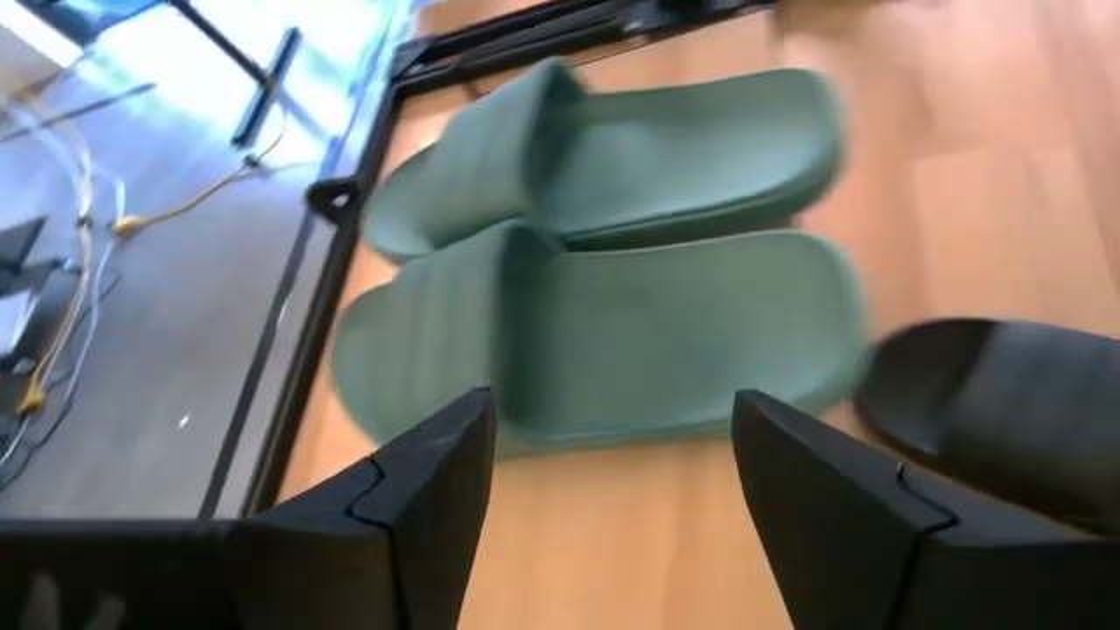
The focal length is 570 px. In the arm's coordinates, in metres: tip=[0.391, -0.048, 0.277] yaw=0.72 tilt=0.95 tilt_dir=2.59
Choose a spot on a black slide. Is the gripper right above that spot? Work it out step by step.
Black slide: at (989, 394)
Spot straight below the gripper: (763, 580)
Error right in the image ≈ 0.127 m
Error up in the image ≈ 0.074 m
Image right, in the arm's axes = (cos(yaw), sin(yaw)) = (cos(0.72), sin(0.72)) = (0.752, 0.659)
Image up, in the arm's axes = (-sin(yaw), cos(yaw)) = (-0.659, 0.752)
Move = error right · image right + error up · image up = 0.127 · (0.752, 0.659) + 0.074 · (-0.659, 0.752) = (0.047, 0.139) m
Target = tip + move = (0.391, -0.048) + (0.047, 0.139) = (0.438, 0.091) m
Length of the move = √(0.047² + 0.139²) = 0.147 m
Lined up (within 0.02 m)? 0.147 ≥ 0.02, so no
